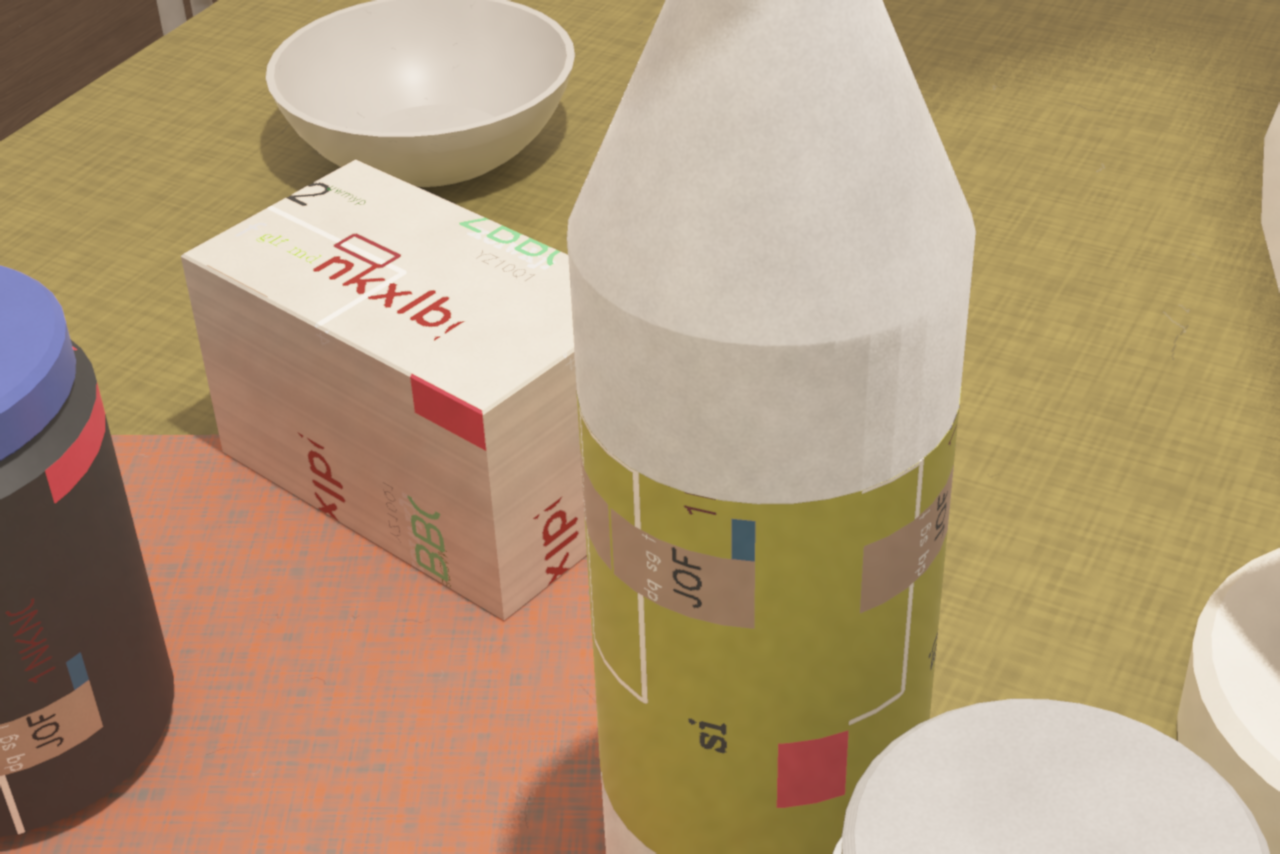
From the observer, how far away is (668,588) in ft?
1.194

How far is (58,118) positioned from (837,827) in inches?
20.52

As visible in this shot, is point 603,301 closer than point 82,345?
Yes

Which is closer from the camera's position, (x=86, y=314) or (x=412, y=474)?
(x=412, y=474)

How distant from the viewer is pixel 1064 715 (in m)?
0.337

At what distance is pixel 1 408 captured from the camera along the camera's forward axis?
1.354 ft

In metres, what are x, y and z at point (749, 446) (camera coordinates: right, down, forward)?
(0.020, 0.003, 0.335)

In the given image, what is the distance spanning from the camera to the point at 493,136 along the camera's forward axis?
0.691 m

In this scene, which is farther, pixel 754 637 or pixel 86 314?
pixel 86 314

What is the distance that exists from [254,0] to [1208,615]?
1.834ft

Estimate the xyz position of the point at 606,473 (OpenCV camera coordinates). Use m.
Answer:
(-0.006, 0.009, 0.361)

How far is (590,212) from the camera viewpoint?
33.9cm

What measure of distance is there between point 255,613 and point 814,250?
27.8cm

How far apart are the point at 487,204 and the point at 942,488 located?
38.3 cm

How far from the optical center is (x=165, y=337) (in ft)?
2.146

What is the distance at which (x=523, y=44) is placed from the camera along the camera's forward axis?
0.761 meters

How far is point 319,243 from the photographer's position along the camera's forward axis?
1.824 feet
